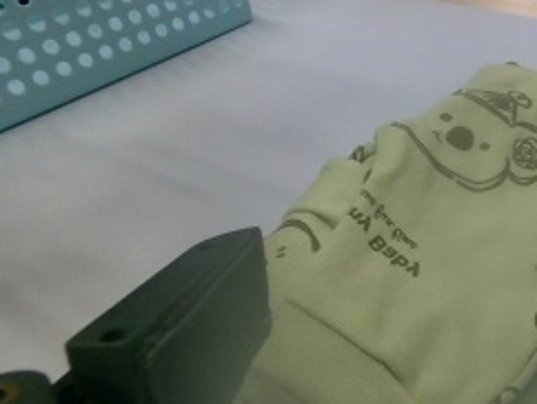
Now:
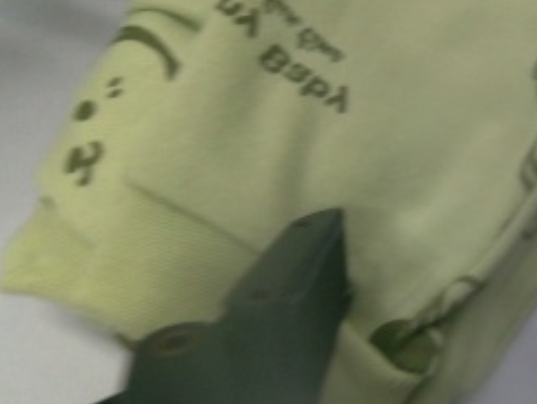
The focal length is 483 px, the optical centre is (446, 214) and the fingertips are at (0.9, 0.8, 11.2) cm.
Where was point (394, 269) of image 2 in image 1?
[458, 376]
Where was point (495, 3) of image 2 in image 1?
[512, 224]
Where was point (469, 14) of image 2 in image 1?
[495, 228]
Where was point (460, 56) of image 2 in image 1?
[490, 252]
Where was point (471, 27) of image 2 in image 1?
[497, 236]
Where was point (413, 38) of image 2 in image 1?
[460, 239]
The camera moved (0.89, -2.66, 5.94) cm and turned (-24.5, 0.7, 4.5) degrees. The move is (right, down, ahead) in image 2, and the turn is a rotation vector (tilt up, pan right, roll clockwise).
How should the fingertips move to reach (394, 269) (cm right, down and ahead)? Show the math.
In image 1: (458, 376)
Lens distortion: small
Without the rotation = (458, 376) rotated by (24.5, -0.7, -4.5) degrees = (456, 163)
Shift in y = 163 - 269 = -106 px
Pixels from centre = 163 - 214 = -51 px
Depth = (focal length · move down - pixels from centre · move ahead) / shift = (483 · (-2.66) - (-51) · 5.94) / (-106) = (-1284.78 - (-302.94)) / (-106) = -981.84 / (-106) = 9.3 cm
Right of the camera = (x - centre x) · depth / focal length = (394 - 446) · 9.3 / 483 = -1.0 cm
Down from the camera = (y - centre y) · depth / focal length = (269 - 214) · 9.3 / 483 = 1.1 cm
From the fingertips = (right, down, depth) - fingertips = (-1.0, 1.1, 9.3) - (0.9, 0.8, 11.2) = (-1.9, 0.3, -1.9) cm
Would the fingertips close on that exact spot? yes
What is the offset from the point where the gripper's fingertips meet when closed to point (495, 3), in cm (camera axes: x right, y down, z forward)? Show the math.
In image 1: (512, 224)
Lens distortion: small
Without the rotation = (512, 224) rotated by (24.5, -0.7, -4.5) degrees = (504, 0)
Shift in x = 504 - 495 = 9 px, too small to triangulate
Estimated depth ≈ 12.5 cm
Right of the camera = (x - centre x) · depth / focal length = (495 - 446) · 12.5 / 483 = 1.3 cm
Down from the camera = (y - centre y) · depth / focal length = (3 - 214) · 12.5 / 483 = -5.5 cm
From the fingertips = (right, down, depth) - fingertips = (1.3, -5.5, 12.5) - (0.9, 0.8, 11.2) = (0.4, -6.3, 1.3) cm
Would the fingertips close on that exact spot? no
